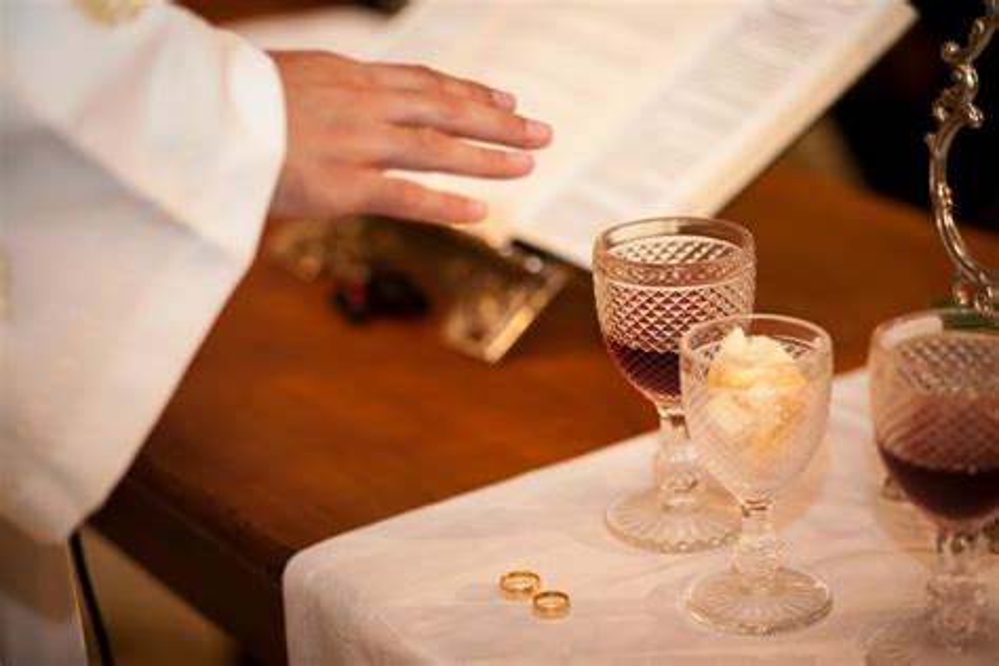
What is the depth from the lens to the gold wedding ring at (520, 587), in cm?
143.8
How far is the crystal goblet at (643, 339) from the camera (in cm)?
148.0
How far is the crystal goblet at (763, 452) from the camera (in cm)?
136.9
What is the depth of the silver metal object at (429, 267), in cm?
193.4
